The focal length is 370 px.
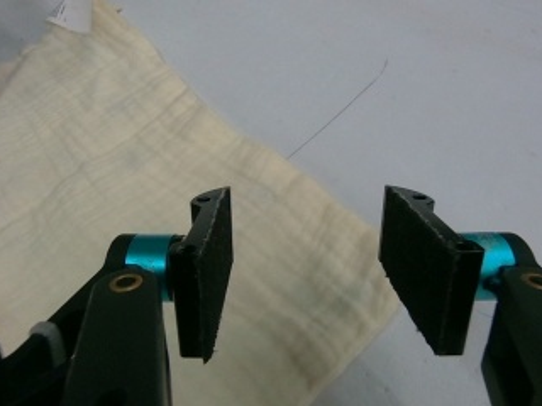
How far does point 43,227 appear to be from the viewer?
0.178m

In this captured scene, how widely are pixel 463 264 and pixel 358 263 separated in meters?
0.082

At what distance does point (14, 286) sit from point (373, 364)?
0.512 feet

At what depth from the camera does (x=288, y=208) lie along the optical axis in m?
0.168

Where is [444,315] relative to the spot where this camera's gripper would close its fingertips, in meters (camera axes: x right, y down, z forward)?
(0.027, 0.016, -0.039)

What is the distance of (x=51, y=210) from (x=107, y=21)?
0.163 meters

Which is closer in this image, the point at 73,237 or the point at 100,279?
the point at 100,279

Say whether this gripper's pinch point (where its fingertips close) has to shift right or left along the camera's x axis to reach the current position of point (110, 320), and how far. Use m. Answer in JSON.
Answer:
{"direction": "left", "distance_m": 0.033}

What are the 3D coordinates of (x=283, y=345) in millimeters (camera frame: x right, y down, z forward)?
(5, 54, 138)

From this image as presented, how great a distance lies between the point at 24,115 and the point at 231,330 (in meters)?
0.189

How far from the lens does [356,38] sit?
226mm

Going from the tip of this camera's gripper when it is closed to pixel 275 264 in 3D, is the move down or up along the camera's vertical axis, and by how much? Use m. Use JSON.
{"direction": "down", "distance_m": 0.020}

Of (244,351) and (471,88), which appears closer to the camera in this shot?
(244,351)

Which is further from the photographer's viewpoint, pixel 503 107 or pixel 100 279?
pixel 503 107

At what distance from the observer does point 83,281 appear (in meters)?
0.161

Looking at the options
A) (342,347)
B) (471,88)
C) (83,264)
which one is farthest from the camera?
(471,88)

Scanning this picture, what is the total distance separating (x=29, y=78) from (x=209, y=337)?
249mm

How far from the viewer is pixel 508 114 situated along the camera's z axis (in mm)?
182

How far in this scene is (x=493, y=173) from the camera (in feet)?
0.544

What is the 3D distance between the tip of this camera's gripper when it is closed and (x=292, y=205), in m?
0.057

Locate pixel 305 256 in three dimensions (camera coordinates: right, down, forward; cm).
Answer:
(1.5, 2.2, 15.5)

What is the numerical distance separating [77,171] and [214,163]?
7.5 centimetres

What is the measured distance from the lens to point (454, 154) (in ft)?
0.569

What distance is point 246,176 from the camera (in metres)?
0.180

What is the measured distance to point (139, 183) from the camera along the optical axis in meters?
0.186

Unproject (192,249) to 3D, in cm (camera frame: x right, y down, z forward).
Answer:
(-1.6, 0.9, 7.4)

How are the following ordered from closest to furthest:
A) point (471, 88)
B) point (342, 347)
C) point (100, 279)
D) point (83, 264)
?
1. point (100, 279)
2. point (342, 347)
3. point (83, 264)
4. point (471, 88)
